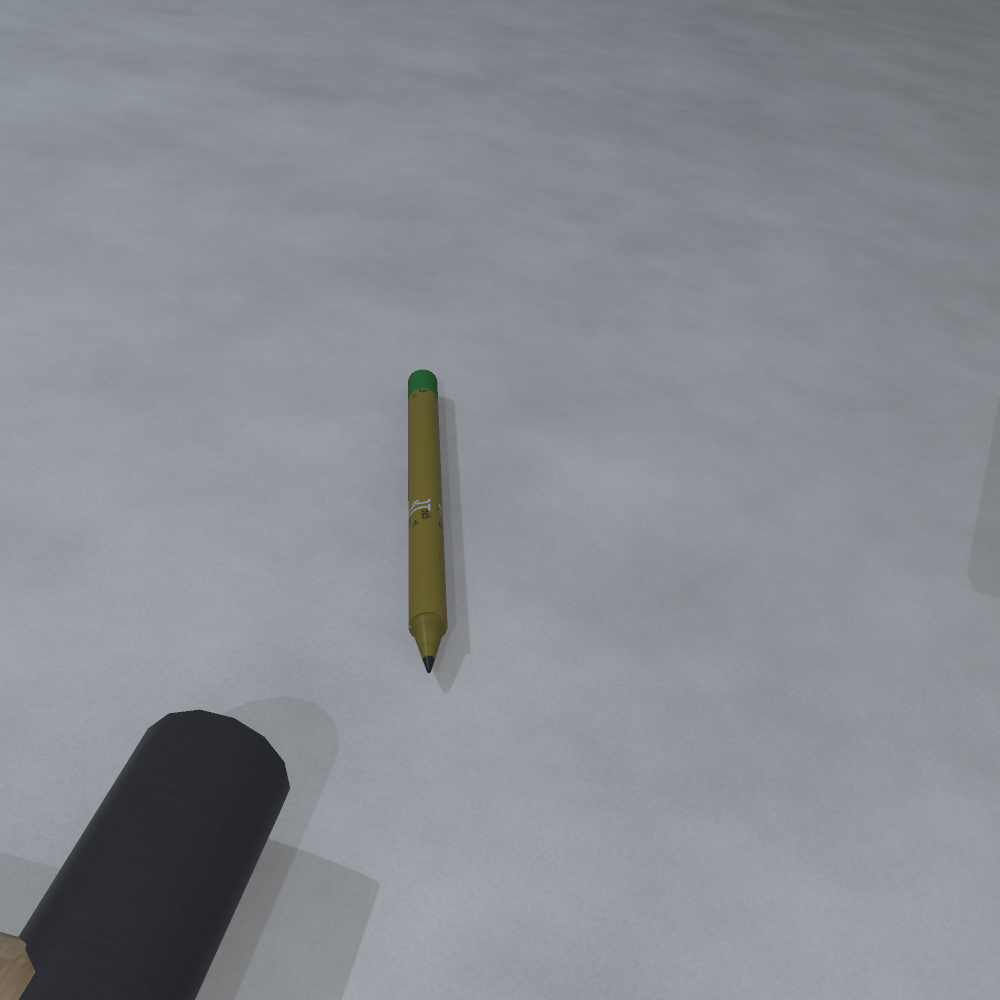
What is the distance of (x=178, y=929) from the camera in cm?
17.7

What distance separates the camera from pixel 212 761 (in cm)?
19.9

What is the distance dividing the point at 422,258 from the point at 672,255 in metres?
0.105

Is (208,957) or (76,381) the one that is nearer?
(208,957)

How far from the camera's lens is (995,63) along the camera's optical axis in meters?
0.915

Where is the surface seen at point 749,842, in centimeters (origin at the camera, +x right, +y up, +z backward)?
(4.8, -6.6, -24.0)

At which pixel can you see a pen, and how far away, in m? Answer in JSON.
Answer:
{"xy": [425, 519], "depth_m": 0.296}

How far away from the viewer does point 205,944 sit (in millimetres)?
182

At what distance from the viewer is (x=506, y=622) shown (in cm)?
28.3

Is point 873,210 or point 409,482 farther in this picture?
point 873,210

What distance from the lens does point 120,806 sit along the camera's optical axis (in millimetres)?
191

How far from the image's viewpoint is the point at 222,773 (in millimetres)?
199

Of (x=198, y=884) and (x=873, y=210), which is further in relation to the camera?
(x=873, y=210)

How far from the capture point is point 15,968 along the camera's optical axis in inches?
6.50

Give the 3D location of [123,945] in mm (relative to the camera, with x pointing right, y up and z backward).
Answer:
(-51, -61, -170)

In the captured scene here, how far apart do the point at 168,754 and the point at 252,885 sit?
30 millimetres

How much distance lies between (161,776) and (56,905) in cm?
2.6

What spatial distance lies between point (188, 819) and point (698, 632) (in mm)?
140
